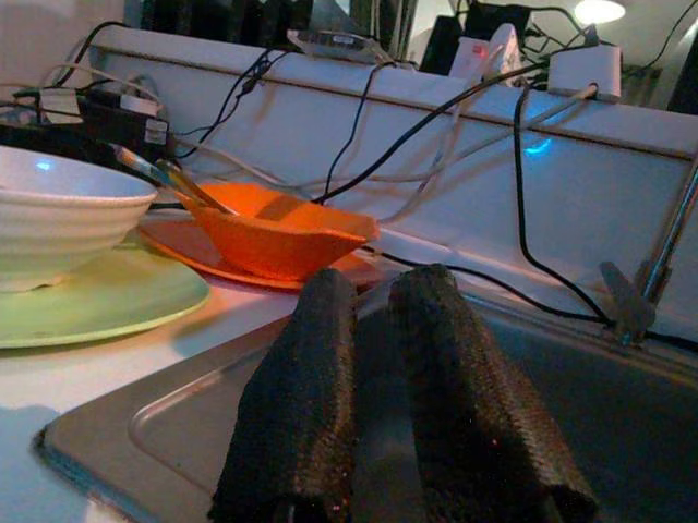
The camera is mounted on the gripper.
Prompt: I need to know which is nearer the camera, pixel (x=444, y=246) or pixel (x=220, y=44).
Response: pixel (x=444, y=246)

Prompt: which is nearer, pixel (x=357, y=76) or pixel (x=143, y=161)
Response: pixel (x=143, y=161)

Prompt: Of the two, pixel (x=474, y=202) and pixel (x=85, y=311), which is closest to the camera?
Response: pixel (x=85, y=311)

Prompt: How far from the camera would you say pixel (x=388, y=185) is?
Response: approx. 56.2 cm

